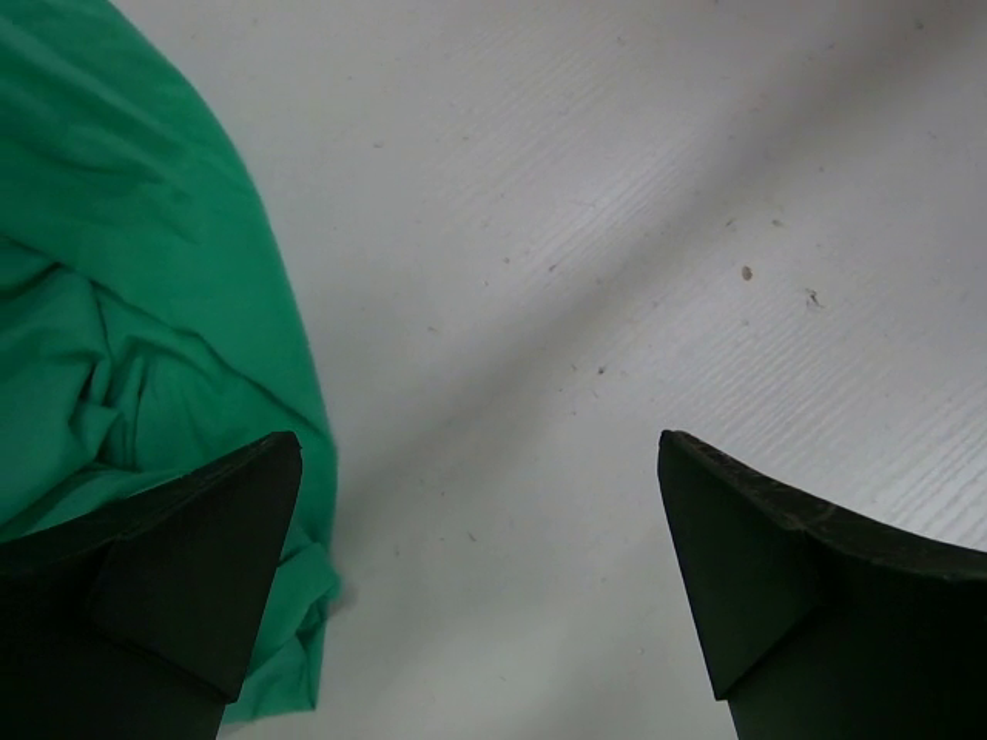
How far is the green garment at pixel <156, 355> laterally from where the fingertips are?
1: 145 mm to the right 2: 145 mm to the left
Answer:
2
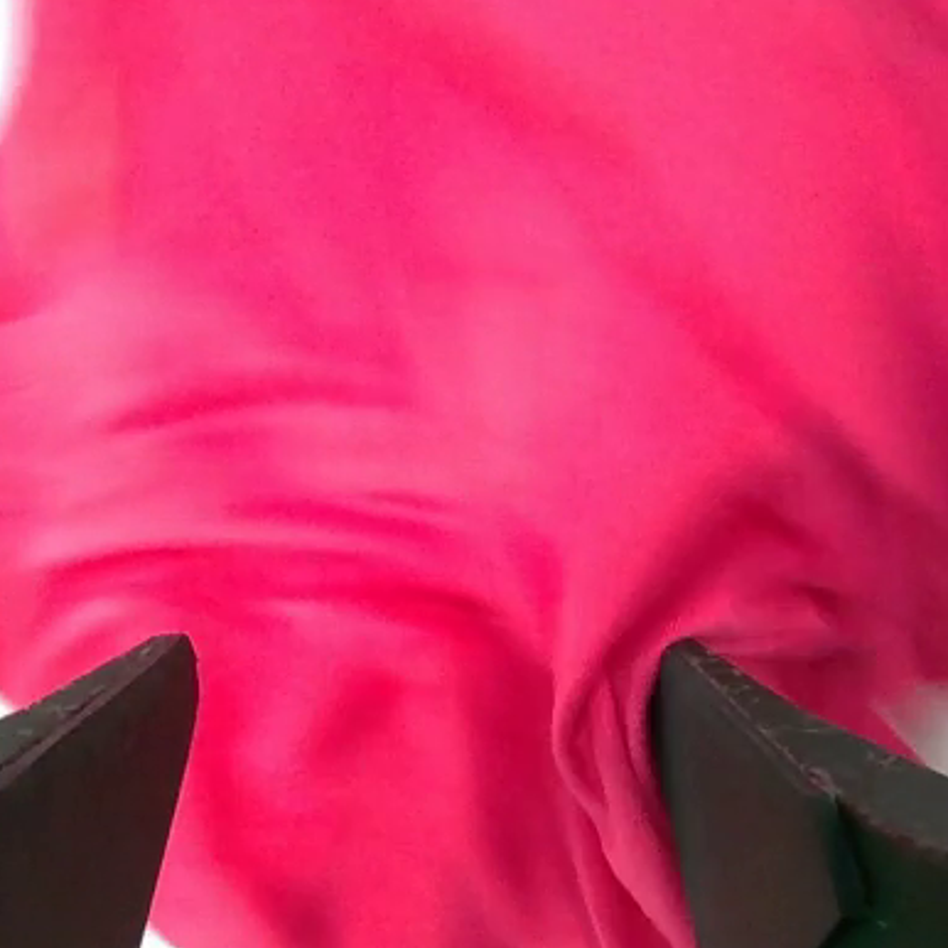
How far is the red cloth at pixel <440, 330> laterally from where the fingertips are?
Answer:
4 mm to the right
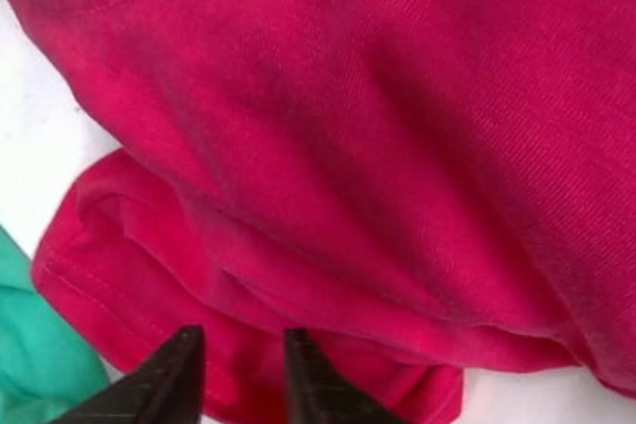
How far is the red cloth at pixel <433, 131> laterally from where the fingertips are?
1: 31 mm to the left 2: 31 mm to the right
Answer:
2
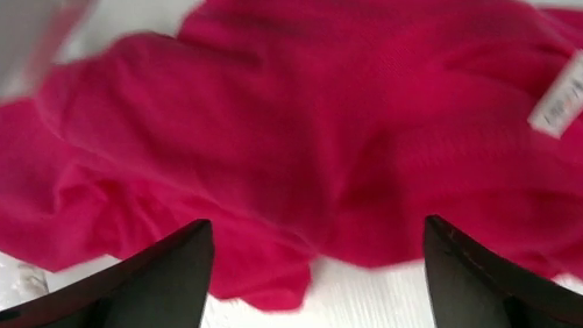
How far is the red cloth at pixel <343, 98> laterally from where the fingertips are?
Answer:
10 mm to the right
